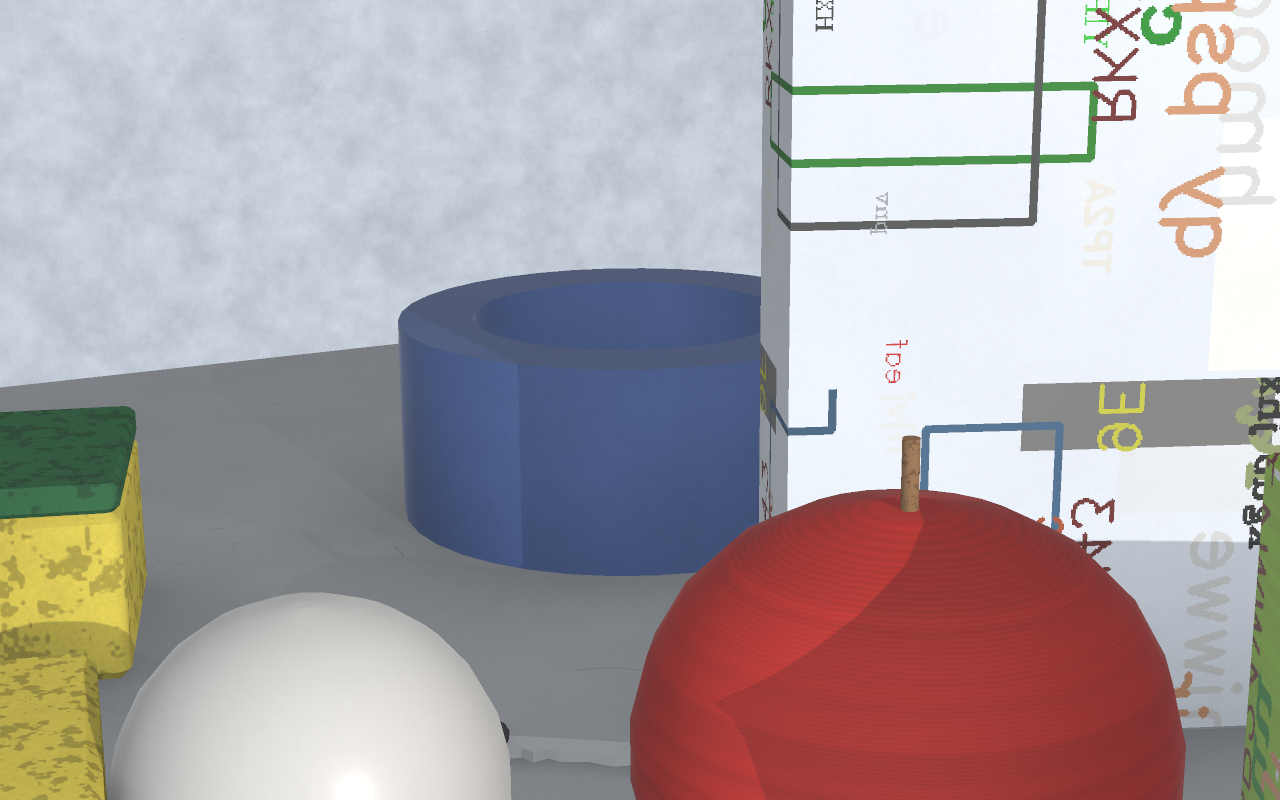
Input: How far off is point (1039, 311) from whoever took this picture in millimeters? Roughly is fine. Number only.
Output: 364
Input: Point (253, 155) is how far from point (1266, 144) in millimeters? Roughly is fine. Number only.
Output: 2641
Input: How far into the scene is point (1266, 144), counting from the camera in millimeters? Roughly is fine. Number only.
Output: 360
Input: Estimate the distance from the camera to point (417, 119). I need it in millimeters. Roughly is fine. Number only.
Output: 2941
